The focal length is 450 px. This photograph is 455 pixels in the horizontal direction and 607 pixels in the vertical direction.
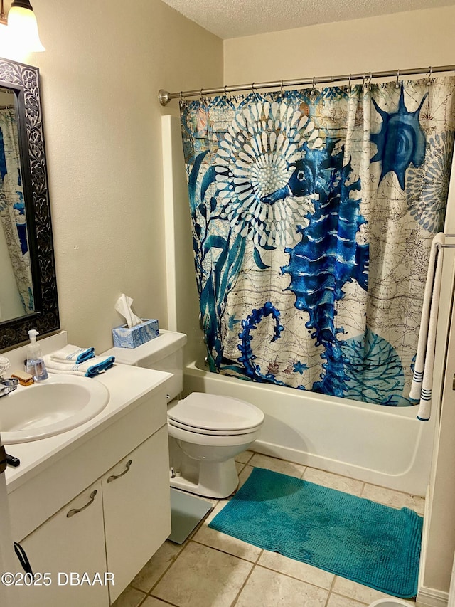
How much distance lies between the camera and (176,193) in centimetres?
250

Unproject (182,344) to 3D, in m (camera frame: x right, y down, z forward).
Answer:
(-0.23, 0.21, 2.32)

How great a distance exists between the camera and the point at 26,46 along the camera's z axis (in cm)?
149

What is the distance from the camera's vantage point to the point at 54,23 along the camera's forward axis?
67.7 inches

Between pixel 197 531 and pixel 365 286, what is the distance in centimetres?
137

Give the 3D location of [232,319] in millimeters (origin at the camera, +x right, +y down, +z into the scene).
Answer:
(30, 93, 2580)

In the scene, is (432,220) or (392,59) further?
(392,59)

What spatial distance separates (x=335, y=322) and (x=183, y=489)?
1.14 meters

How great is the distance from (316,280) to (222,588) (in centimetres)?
143

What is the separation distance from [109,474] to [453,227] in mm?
1712

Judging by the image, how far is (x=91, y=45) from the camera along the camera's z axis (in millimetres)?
1897

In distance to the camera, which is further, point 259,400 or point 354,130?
point 259,400

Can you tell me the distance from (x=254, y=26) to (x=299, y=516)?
104 inches

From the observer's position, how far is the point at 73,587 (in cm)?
134

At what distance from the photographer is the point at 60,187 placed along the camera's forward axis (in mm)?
1826

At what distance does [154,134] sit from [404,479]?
7.06ft

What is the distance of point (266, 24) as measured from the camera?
259 cm

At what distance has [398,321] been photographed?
2.27 metres

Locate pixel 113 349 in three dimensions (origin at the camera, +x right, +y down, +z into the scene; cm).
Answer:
(-54, 22, 216)

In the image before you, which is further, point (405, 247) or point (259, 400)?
point (259, 400)

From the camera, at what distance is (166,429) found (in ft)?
5.68
